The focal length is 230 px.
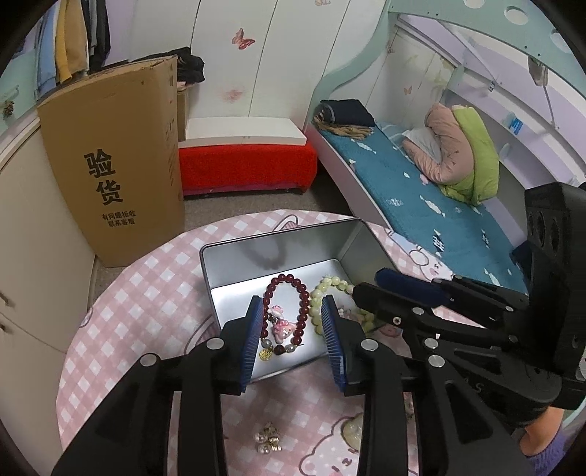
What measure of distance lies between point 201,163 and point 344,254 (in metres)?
1.020

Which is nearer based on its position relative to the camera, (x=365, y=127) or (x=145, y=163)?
(x=145, y=163)

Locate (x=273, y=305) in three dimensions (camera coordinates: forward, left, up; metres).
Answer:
(0.203, 0.020, -0.055)

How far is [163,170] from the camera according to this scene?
2.081ft

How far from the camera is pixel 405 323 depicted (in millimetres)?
106

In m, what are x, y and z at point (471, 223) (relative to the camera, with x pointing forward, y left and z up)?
(1.035, -1.047, 0.128)

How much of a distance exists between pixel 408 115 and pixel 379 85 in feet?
1.392

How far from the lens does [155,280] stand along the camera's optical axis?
0.623 ft

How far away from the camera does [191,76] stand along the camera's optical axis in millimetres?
748

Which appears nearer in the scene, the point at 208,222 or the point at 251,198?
the point at 208,222

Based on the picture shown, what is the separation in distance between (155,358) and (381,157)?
134.8 centimetres

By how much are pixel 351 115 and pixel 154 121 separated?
3.547 ft

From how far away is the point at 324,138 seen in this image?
119.7cm

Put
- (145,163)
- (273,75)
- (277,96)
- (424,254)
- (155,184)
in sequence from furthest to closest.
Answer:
(277,96) → (273,75) → (155,184) → (145,163) → (424,254)

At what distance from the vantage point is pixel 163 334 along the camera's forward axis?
0.162 metres

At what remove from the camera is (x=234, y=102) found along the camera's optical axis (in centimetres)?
112.9

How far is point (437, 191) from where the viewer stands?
1126 millimetres
